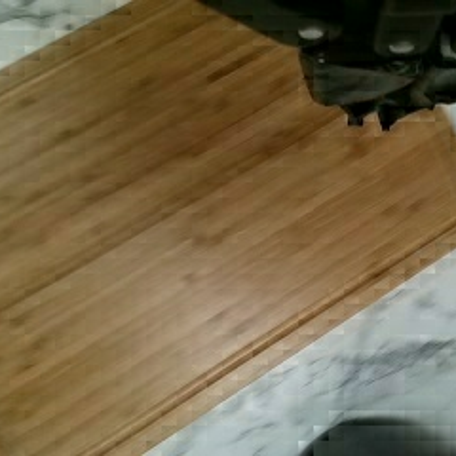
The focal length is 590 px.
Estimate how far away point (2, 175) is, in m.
0.43
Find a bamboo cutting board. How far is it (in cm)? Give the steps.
Location: (137, 219)
Endpoints: (74, 32), (256, 374)
Size in the image = √((256 − 74)² + (374 − 32)²) = 387 px
Real size ≈ 29.4 cm
Distance = focal length × real size ÷ size in the image = 590 × 29.4 ÷ 387 = 44.8 cm
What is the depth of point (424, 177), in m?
0.46
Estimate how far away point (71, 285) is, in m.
0.42
